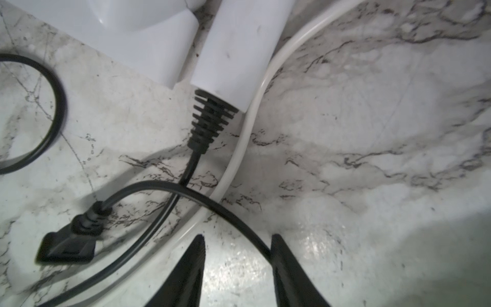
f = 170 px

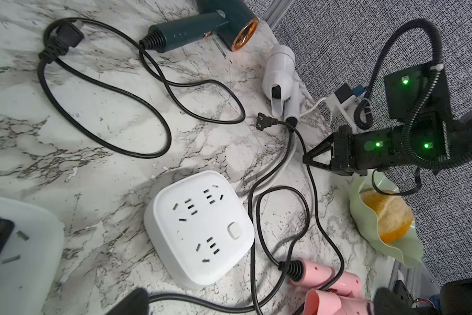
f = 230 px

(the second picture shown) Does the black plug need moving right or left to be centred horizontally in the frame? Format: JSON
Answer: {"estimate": "right"}
